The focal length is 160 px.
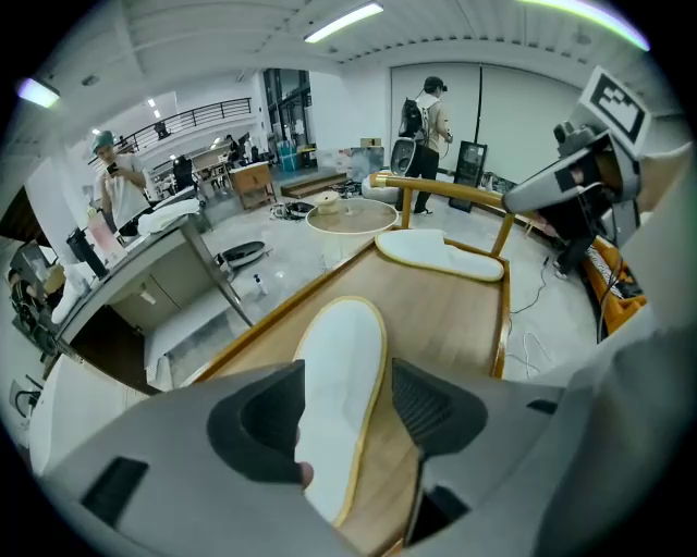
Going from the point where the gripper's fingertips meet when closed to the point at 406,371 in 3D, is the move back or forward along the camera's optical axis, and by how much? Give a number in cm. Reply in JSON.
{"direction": "back", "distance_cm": 3.6}

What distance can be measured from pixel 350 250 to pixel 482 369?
2.657 ft

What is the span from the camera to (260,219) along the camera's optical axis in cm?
221.5

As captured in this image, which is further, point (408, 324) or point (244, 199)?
point (244, 199)

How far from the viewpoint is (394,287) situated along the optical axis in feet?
0.884

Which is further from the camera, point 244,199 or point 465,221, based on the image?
point 244,199

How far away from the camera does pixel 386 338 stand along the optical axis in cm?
19.7

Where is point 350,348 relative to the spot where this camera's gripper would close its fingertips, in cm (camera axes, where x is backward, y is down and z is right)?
(-7.6, 2.8, -0.6)

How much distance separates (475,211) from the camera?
2.172 meters

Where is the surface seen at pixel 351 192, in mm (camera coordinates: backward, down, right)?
(-2629, -1519, 48)

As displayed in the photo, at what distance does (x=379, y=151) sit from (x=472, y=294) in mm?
3664

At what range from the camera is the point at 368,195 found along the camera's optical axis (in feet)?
7.840

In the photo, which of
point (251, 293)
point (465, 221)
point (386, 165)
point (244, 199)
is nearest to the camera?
point (251, 293)

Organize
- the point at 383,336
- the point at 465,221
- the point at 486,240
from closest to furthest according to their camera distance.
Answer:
1. the point at 383,336
2. the point at 486,240
3. the point at 465,221

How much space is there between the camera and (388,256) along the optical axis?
328 millimetres

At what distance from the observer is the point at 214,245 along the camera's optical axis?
1.798 m

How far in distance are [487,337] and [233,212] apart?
352.5 cm

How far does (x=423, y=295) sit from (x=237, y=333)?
43.81 inches

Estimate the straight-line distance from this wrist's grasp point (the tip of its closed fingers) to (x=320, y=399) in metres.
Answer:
0.089

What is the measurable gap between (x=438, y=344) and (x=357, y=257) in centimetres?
21.1

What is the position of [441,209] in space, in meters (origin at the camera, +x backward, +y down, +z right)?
(-2.177, -1.069, 1.405)

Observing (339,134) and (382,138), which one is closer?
(382,138)

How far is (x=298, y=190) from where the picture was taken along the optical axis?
9.050 feet

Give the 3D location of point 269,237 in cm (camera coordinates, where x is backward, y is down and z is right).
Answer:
(-176.9, -49.2, -91.4)

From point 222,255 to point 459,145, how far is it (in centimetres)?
378.6

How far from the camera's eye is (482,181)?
1995 millimetres

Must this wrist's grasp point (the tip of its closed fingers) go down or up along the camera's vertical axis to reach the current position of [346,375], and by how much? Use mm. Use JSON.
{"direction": "down", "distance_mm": 52}
